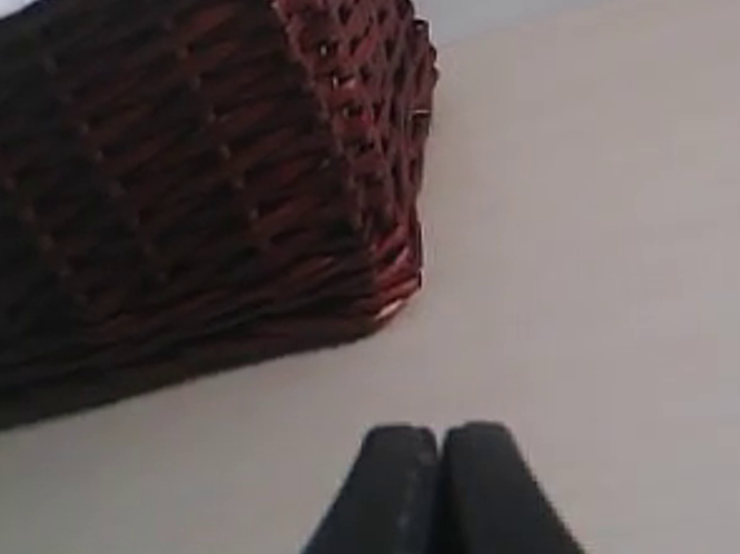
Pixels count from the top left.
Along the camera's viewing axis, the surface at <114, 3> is 41 cm out.
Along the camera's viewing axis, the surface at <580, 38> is 63 cm out.
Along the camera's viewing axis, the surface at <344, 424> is 45 cm out.
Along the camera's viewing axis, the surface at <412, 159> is 54 cm out.
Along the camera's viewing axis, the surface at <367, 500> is 10 cm out.
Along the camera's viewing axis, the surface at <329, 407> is 46 cm out.
